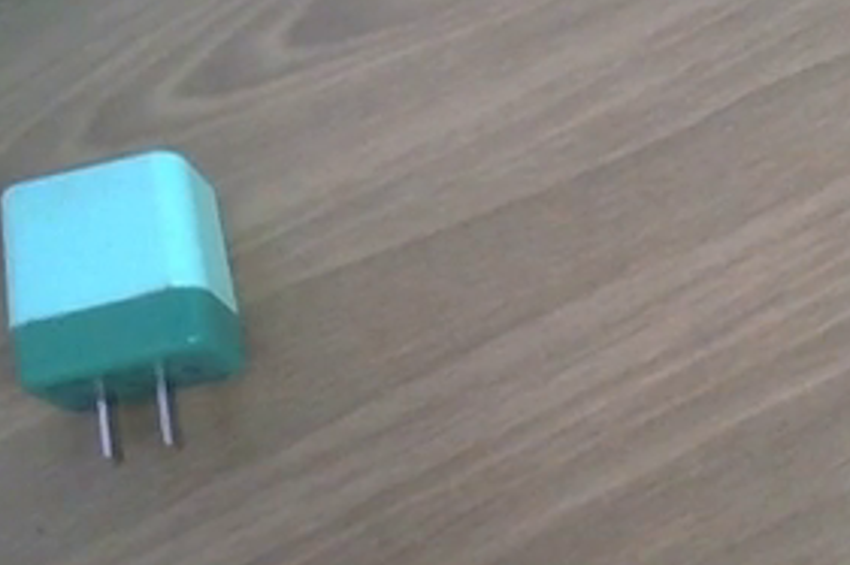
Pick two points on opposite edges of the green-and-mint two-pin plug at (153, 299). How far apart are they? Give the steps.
True size ≈ 4.4 cm
Opposite edges: (11, 329), (233, 283)
Size in pixels = √((233 − 11)² + (329 − 283)²) = 227 px
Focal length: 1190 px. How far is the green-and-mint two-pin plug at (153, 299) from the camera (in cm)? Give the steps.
Depth = focal length × true size / size in pixels = 1190 × 4.4 / 227 = 23.1 cm
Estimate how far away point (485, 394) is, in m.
0.26
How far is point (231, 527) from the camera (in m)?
0.25
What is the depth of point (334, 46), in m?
0.27
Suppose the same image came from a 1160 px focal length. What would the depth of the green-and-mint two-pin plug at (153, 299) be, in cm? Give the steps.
Depth = focal length × true size / size in pixels = 1160 × 4.4 / 227 = 22.5 cm
